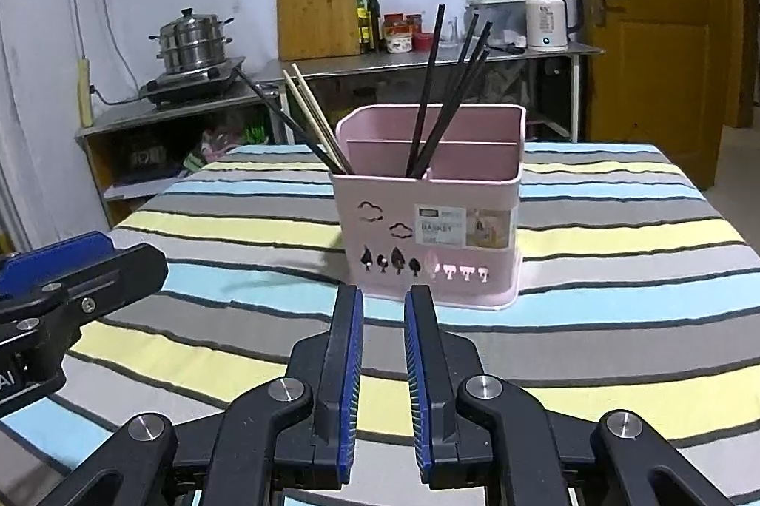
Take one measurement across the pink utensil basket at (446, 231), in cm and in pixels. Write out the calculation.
True span ~ 13.8 cm
Opposite edges: (336, 201), (517, 207)
Apparent span = sqrt((517 - 336)**2 + (207 - 201)**2) = 181 px
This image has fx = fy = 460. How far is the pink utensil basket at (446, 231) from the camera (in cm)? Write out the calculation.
Distance = focal length * true span / apparent span = 460 * 13.8 / 181 = 35.1 cm
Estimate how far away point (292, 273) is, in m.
0.416
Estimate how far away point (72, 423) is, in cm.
24.7
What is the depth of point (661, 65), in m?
1.561
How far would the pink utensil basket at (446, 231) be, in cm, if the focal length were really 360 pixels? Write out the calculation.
Distance = focal length * true span / apparent span = 360 * 13.8 / 181 = 27.4 cm
